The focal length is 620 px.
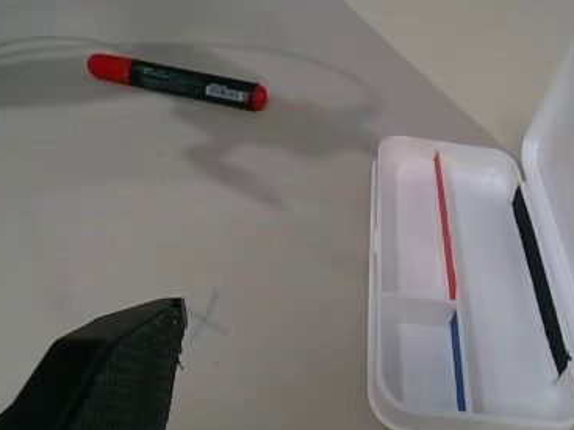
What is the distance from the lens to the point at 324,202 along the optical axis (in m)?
0.342

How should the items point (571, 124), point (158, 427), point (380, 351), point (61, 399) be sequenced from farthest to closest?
1. point (571, 124)
2. point (380, 351)
3. point (158, 427)
4. point (61, 399)

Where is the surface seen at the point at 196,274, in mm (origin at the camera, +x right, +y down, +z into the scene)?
(-41, 28, 290)

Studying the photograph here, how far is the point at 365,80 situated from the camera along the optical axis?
18.12 inches

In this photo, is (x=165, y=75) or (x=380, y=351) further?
(x=165, y=75)

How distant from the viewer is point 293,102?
428mm

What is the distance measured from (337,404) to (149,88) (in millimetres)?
272

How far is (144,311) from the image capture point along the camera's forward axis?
3.66 inches

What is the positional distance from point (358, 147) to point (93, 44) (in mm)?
219

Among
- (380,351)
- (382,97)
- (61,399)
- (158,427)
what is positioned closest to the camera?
(61,399)

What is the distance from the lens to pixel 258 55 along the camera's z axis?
483 mm

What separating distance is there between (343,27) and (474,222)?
0.270 m

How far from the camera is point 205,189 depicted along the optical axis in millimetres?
344

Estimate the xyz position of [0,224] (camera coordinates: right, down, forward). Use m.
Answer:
(-0.136, 0.005, 0.308)

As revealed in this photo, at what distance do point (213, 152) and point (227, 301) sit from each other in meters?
0.124

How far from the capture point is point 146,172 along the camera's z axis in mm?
352

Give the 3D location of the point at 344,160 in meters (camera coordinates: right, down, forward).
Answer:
(0.036, -0.033, 0.376)

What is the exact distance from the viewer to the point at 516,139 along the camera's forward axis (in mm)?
408

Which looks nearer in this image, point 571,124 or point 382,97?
point 571,124

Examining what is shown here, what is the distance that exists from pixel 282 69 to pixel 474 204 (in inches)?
7.45

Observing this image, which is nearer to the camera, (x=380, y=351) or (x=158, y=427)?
(x=158, y=427)

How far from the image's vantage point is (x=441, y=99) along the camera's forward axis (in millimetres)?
445
